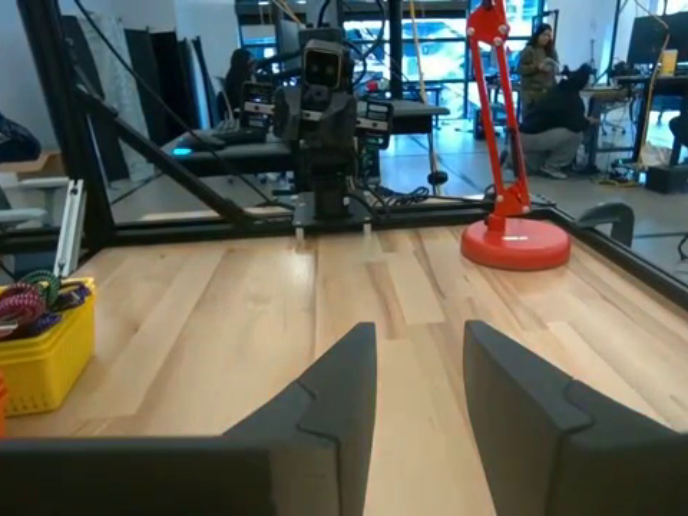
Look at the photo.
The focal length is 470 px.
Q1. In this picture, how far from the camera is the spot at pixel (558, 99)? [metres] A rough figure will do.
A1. Approximately 4.3 m.

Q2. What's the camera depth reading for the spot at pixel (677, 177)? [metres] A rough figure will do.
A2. Approximately 4.0 m.

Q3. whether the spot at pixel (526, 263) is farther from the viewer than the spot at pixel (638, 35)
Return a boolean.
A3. False

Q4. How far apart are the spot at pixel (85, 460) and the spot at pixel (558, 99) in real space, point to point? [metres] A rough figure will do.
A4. Approximately 4.9 m.

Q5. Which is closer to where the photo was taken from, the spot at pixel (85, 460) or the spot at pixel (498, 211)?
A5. The spot at pixel (85, 460).

